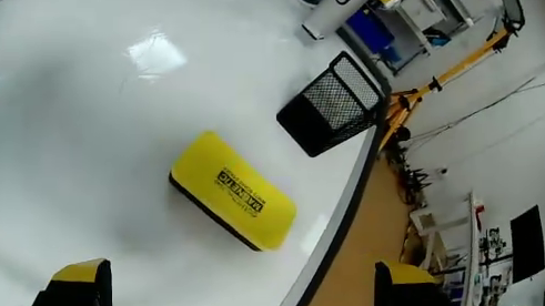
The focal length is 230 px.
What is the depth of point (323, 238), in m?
0.25
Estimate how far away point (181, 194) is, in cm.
19.1
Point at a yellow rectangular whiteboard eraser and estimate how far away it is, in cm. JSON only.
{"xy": [209, 174], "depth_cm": 18.0}
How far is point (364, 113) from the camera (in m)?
0.20
